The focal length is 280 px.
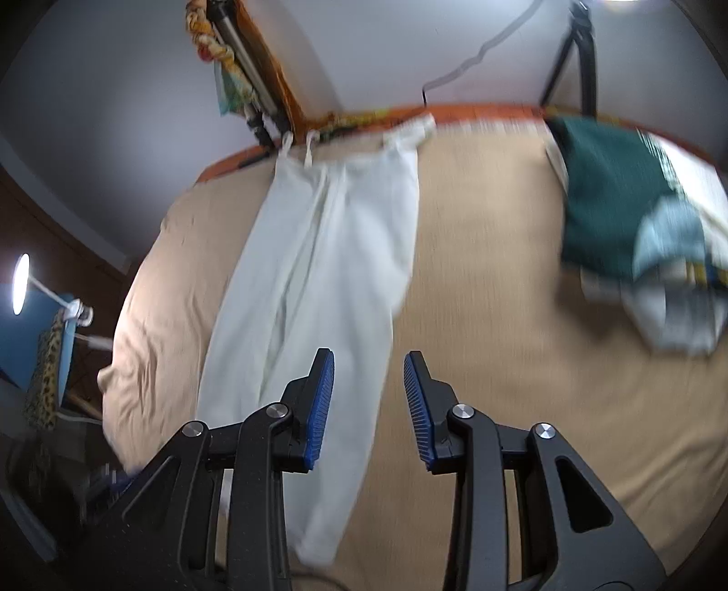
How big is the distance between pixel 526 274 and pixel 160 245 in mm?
590

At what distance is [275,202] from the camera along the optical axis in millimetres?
331

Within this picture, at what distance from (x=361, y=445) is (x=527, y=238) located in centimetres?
21.1

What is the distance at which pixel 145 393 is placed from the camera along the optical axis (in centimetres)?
26.7

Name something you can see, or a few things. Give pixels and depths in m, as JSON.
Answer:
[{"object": "tan blanket", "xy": [501, 318], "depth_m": 0.187}]

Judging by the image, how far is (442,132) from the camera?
315 mm

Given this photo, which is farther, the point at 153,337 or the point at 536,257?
the point at 153,337

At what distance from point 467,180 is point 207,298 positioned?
0.326m

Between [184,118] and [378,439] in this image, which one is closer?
[378,439]

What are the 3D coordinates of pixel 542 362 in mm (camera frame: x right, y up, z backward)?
(124, -53, -162)

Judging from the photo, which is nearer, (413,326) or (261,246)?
(413,326)

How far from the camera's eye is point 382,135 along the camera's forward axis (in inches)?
13.83

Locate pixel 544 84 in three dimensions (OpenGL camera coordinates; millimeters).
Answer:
(273, 309, -272)

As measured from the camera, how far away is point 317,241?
0.280 metres

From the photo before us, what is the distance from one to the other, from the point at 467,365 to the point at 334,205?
215mm

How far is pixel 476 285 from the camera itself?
0.676 feet

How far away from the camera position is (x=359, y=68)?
338mm

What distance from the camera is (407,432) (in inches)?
6.70
